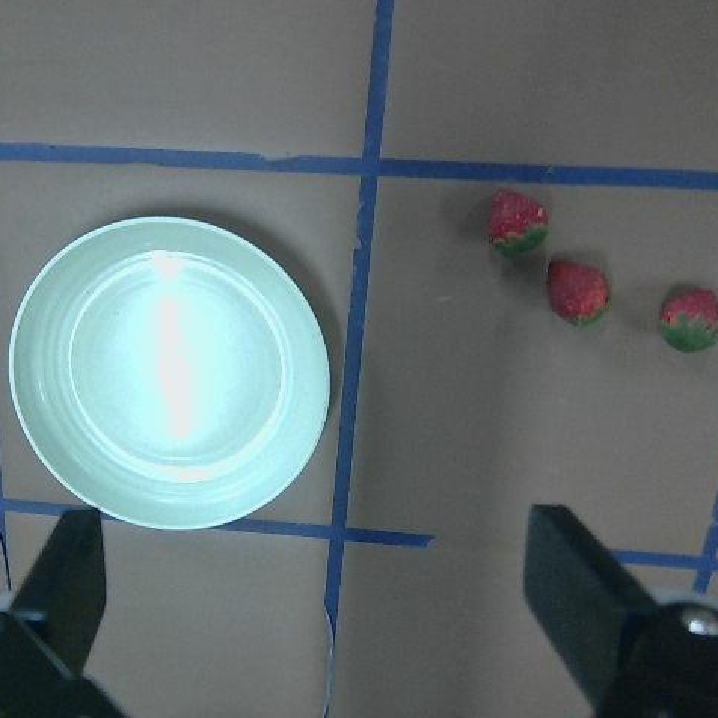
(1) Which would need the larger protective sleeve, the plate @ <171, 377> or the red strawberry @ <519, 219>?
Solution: the plate
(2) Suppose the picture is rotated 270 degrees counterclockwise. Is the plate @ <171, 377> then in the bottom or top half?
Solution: top
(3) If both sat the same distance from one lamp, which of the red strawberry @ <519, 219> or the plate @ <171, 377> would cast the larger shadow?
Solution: the plate
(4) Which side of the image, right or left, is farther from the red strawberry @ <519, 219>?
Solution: left
